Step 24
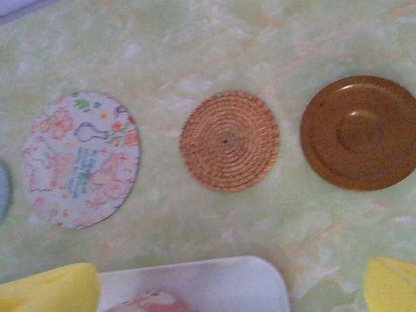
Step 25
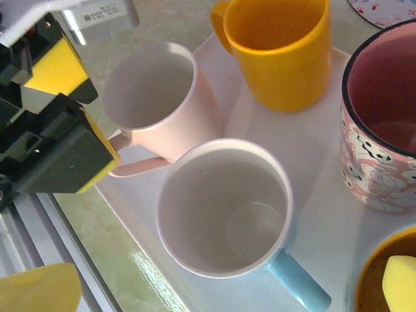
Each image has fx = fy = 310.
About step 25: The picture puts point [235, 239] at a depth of 263 millimetres.
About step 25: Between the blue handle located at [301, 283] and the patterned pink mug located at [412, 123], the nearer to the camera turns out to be the blue handle.
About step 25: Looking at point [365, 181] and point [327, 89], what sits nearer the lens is point [365, 181].
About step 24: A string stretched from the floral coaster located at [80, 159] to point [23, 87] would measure 157 millimetres.
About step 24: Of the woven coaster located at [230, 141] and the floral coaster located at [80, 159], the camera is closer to the woven coaster.
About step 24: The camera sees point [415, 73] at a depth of 271 millimetres.
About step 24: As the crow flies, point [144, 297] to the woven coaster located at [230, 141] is 174 millimetres.
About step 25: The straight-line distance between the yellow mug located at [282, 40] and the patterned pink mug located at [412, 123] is 142 millimetres.
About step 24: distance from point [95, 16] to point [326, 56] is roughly 312 millimetres
